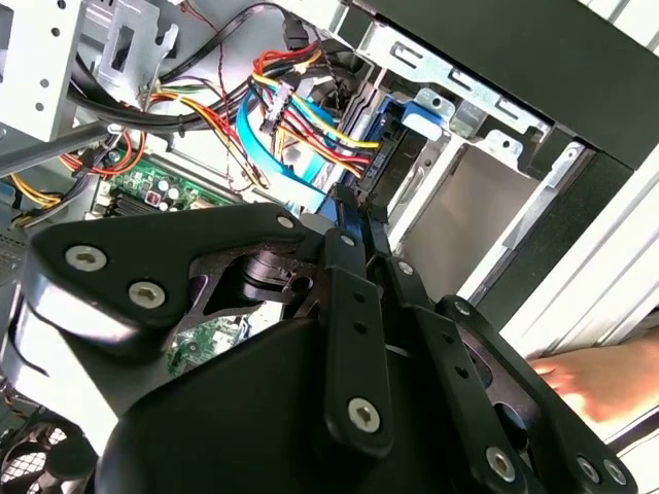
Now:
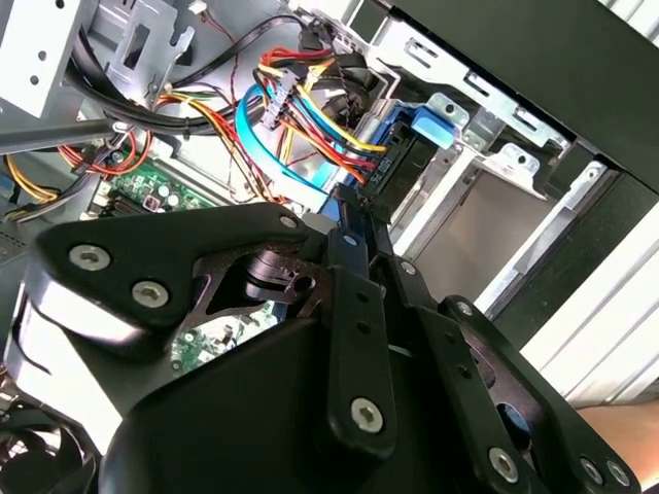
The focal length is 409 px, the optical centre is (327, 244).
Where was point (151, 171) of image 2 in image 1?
[149, 166]
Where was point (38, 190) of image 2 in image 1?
[40, 196]
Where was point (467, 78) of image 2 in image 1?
[451, 75]
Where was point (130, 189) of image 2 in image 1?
[130, 186]
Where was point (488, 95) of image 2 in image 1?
[471, 89]
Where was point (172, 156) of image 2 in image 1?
[167, 150]
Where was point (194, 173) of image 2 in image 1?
[191, 165]
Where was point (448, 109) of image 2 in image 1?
[435, 103]
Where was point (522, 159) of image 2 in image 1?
[506, 143]
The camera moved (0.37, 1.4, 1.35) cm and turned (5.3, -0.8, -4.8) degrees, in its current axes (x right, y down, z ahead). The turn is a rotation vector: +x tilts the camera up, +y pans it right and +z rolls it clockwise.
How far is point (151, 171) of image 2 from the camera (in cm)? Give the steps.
Match in image 1: (149, 166)
Lens distortion: small
Without the rotation = (149, 166) rotated by (-5.3, 0.8, 4.8) degrees = (164, 191)
Parallax in y = 191 - 171 = 20 px
Pixels from centre = 191 - 244 = -53 px
Depth = (focal length * move down - pixels from centre * move ahead) / parallax = (409 * 1.4 - (-53) * 1.35) / 20 = (572.6 - (-71.55)) / 20 = 644.15 / 20 = 32.2 cm
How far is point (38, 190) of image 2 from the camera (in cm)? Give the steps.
Match in image 1: (40, 196)
Lens distortion: small
Without the rotation = (40, 196) rotated by (-5.3, 0.8, 4.8) degrees = (54, 211)
Parallax in y = 211 - 190 = 21 px
Pixels from centre = 211 - 244 = -33 px
Depth = (focal length * move down - pixels from centre * move ahead) / parallax = (409 * 1.4 - (-33) * 1.35) / 21 = (572.6 - (-44.55)) / 21 = 617.15 / 21 = 29.4 cm
